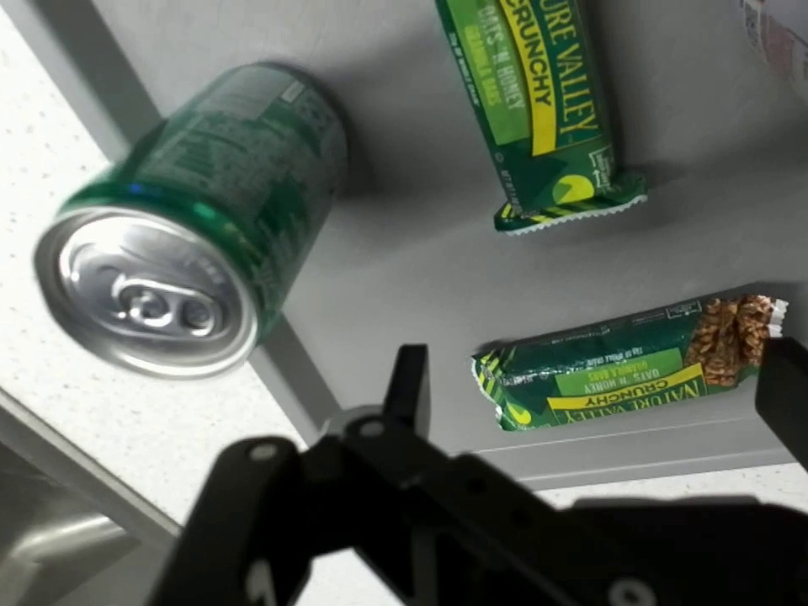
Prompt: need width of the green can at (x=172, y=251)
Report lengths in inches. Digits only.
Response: 2.2

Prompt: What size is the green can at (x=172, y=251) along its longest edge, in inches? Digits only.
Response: 4.2

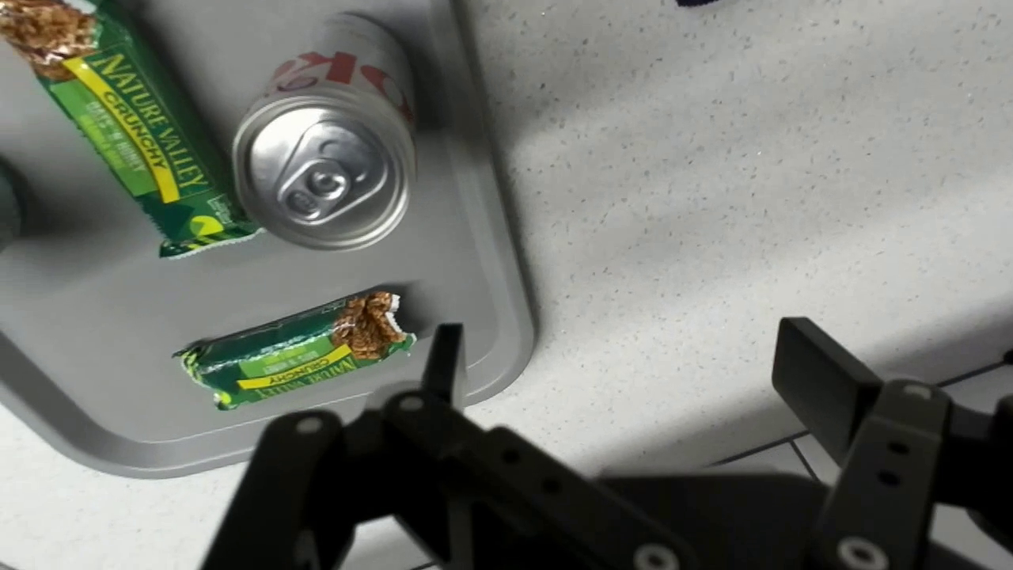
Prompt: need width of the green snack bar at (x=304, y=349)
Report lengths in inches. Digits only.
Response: 1.6

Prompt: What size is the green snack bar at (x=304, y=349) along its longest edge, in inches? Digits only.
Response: 4.7

